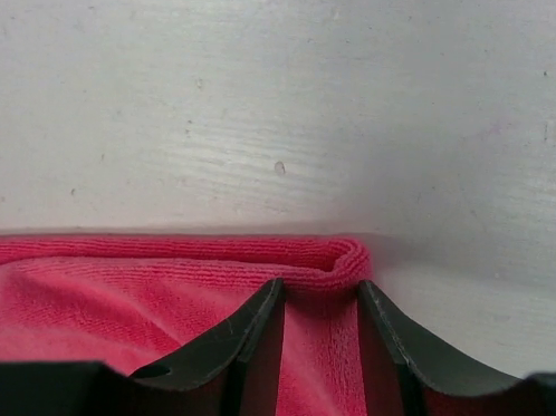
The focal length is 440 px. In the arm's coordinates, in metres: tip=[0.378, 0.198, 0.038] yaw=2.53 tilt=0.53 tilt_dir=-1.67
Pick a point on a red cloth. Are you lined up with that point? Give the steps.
Red cloth: pixel (117, 300)
Where the gripper would land: (326, 279)
Error right in the picture ≈ -0.093 m
Error up in the picture ≈ -0.025 m
Picture right, in the arm's axes = (cos(yaw), sin(yaw)) = (cos(2.53), sin(2.53)) = (-0.819, 0.574)
Picture up, in the arm's axes = (-sin(yaw), cos(yaw)) = (-0.574, -0.819)
Move = error right · picture right + error up · picture up = -0.093 · (-0.819, 0.574) + (-0.025) · (-0.574, -0.819) = (0.091, -0.033) m
Target = tip + move = (0.378, 0.198) + (0.091, -0.033) = (0.469, 0.165) m
Distance to move = √(0.091² + (-0.033)²) = 0.097 m
Lined up (within 0.02 m)? 0.097 ≥ 0.02, so no
